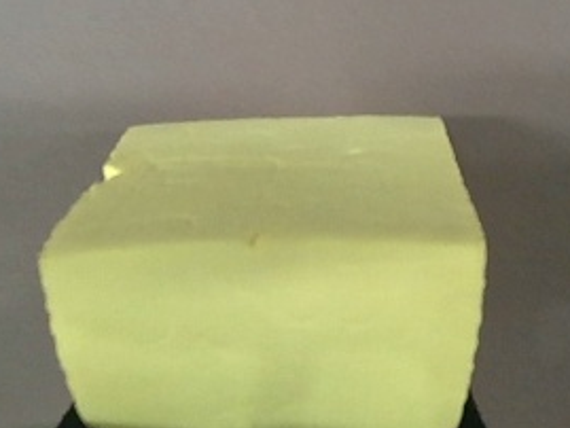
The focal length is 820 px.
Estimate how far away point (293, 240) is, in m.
0.112
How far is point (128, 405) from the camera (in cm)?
11.7
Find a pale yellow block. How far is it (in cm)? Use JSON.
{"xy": [265, 287], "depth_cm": 11.1}
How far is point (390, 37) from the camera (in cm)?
18.6
